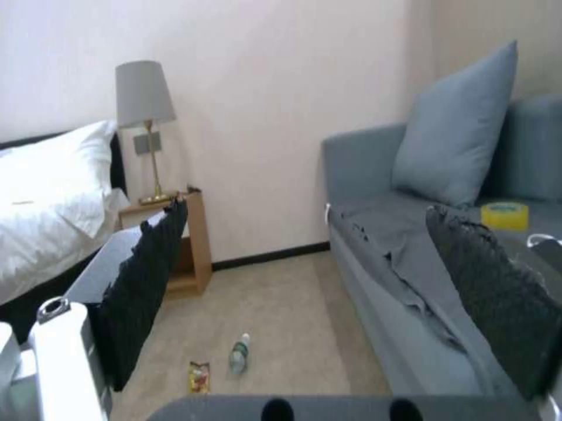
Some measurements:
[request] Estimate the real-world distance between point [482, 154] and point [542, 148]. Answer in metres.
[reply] roughly 0.17 meters
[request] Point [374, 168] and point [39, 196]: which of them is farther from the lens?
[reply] point [374, 168]
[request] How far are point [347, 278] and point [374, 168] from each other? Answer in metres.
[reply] roughly 0.67 meters
